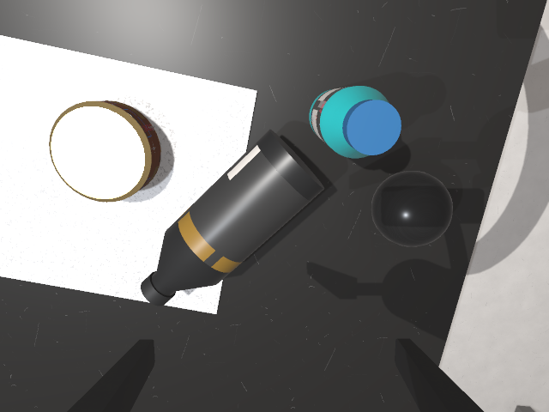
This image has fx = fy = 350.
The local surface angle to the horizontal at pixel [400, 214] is 36 deg.
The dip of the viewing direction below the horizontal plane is 73 deg.
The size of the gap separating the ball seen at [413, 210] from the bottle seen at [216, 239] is 4.6 centimetres.
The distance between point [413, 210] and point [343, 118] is 11.1 centimetres.
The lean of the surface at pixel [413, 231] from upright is 68 deg.
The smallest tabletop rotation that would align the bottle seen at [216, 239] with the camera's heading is 47 deg.
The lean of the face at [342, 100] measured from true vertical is 22 deg.
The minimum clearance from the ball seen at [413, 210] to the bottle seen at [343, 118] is 4.4 centimetres.
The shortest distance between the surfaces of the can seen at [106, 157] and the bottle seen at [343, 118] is 13.7 centimetres.
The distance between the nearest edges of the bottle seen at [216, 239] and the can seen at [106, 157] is 4.1 centimetres.
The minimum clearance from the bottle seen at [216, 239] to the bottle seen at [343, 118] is 2.5 centimetres.
